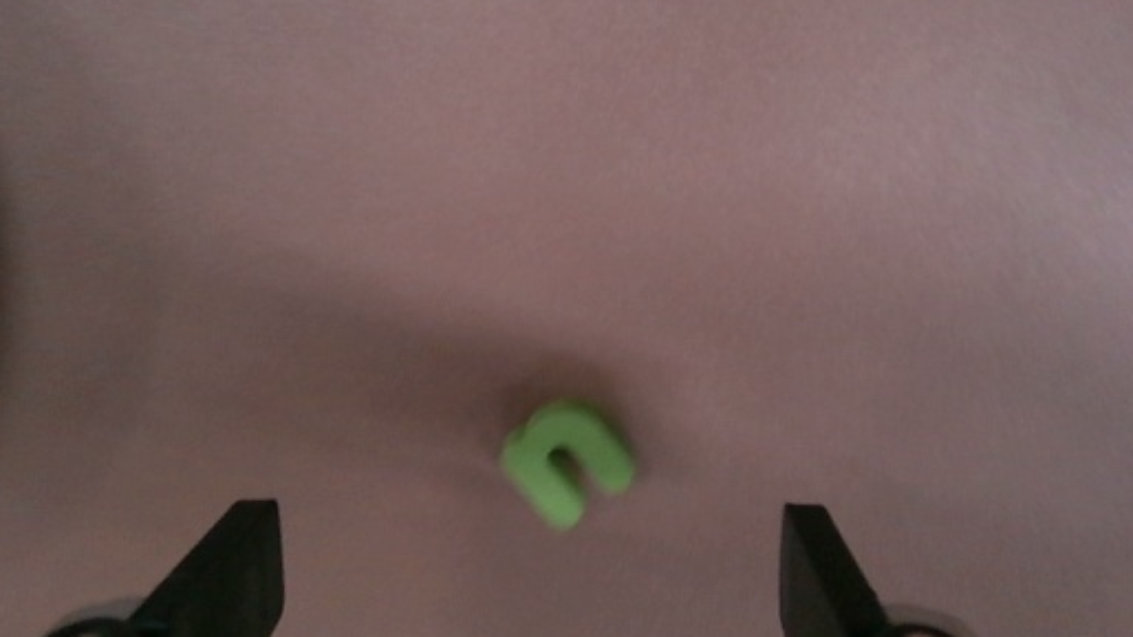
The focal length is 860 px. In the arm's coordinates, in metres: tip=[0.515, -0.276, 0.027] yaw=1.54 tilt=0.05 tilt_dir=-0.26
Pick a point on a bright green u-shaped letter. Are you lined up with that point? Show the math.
Bright green u-shaped letter: pixel (545, 468)
Going straight down, the gripper lands at: (540, 490)
Error right in the image ≈ 0.002 m
Error up in the image ≈ 0.005 m
Image right, in the arm's axes = (cos(yaw), sin(yaw)) = (cos(1.54), sin(1.54)) = (0.031, 1.000)
Image up, in the arm's axes = (-sin(yaw), cos(yaw)) = (-1.000, 0.031)
Move = error right × image right + error up × image up = 0.002 × (0.031, 1.000) + 0.005 × (-1.000, 0.031) = (-0.005, 0.002) m
Goal = tip + move = (0.515, -0.276) + (-0.005, 0.002) = (0.510, -0.274) m
Distance to move = √((-0.005)² + 0.002²) = 0.005 m
Lined up (within 0.02 m)? 0.005 < 0.02, so yes
